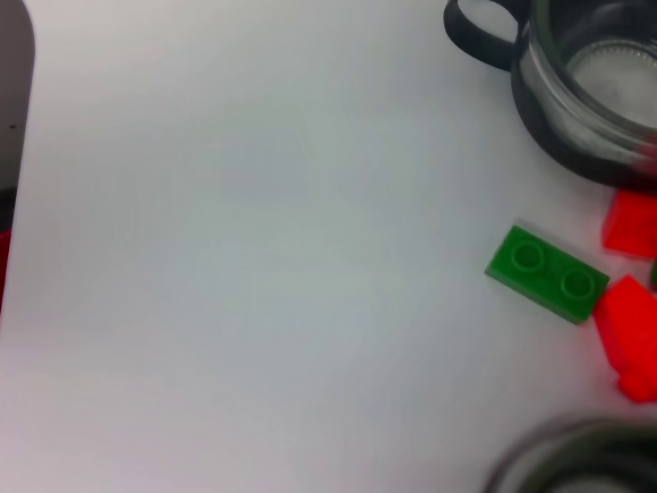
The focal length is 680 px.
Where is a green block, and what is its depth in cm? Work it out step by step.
Pixel: (552, 278)
Endpoints: (533, 301), (561, 250)
Size in pixels = sqrt((561 - 533)**2 + (301 - 250)**2) = 58 px
True size ~ 1.7 cm
Depth = focal length * true size / size in pixels = 680 * 1.7 / 58 = 19.9 cm
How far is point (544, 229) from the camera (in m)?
0.217
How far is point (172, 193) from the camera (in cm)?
23.4
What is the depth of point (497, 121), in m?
0.228
